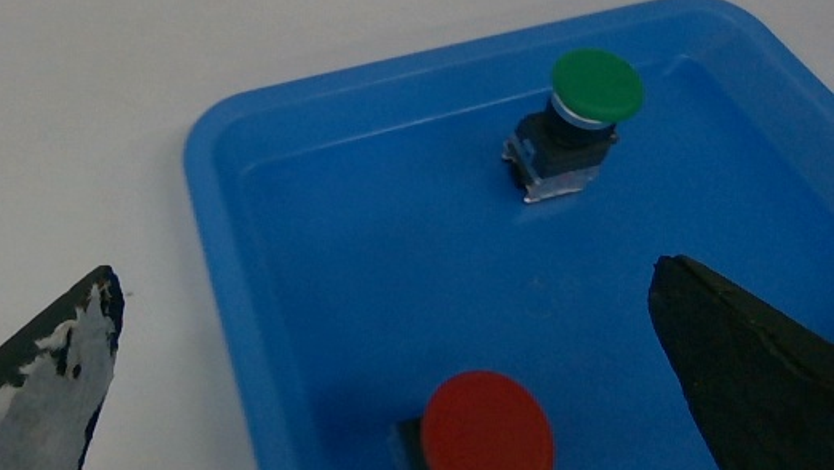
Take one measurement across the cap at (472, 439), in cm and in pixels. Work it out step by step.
Physical size ≈ 3.9 cm
Opposite edges: (420, 439), (553, 439)
Size in pixels = 553 − 420 = 133 px
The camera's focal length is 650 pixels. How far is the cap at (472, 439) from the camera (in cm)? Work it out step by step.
Depth = focal length × physical size ÷ size in pixels = 650 × 3.9 ÷ 133 = 19.1 cm
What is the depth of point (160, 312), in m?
0.278
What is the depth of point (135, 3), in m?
0.393
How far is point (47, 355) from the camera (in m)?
0.078
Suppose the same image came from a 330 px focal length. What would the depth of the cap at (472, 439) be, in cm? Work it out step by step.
Depth = focal length × physical size ÷ size in pixels = 330 × 3.9 ÷ 133 = 9.7 cm
